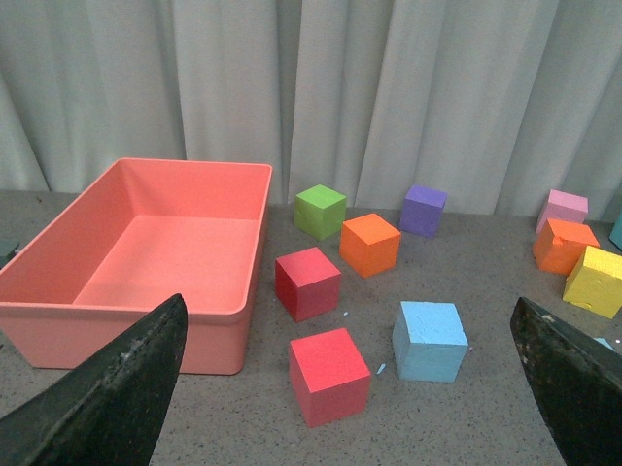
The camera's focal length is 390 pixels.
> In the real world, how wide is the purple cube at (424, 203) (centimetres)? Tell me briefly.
6.3 cm, roughly.
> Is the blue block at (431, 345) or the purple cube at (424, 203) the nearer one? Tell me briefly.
That's the blue block.
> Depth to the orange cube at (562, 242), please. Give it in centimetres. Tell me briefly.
I'd say 57.2 cm.
